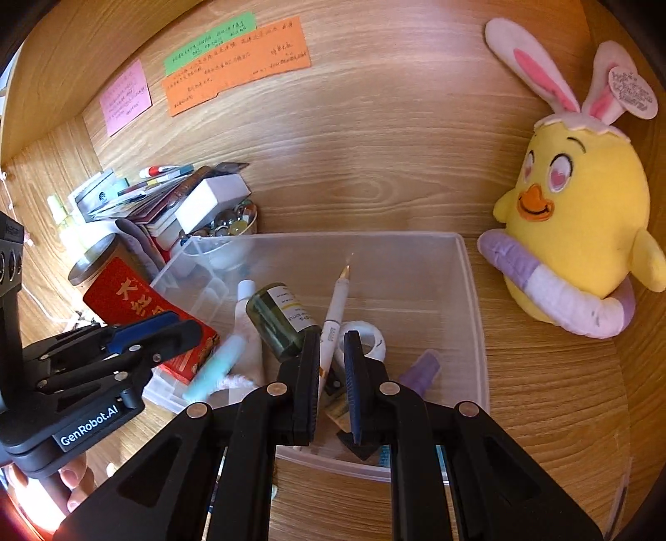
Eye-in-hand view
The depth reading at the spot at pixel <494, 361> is 164 mm.
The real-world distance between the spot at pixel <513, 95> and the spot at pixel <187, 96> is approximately 372 mm.
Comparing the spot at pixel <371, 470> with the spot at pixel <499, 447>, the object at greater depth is the spot at pixel <371, 470>.
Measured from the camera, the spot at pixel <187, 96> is 232 mm away.
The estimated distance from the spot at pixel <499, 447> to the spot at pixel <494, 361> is 147 mm.
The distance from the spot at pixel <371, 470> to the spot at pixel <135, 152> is 498 mm.
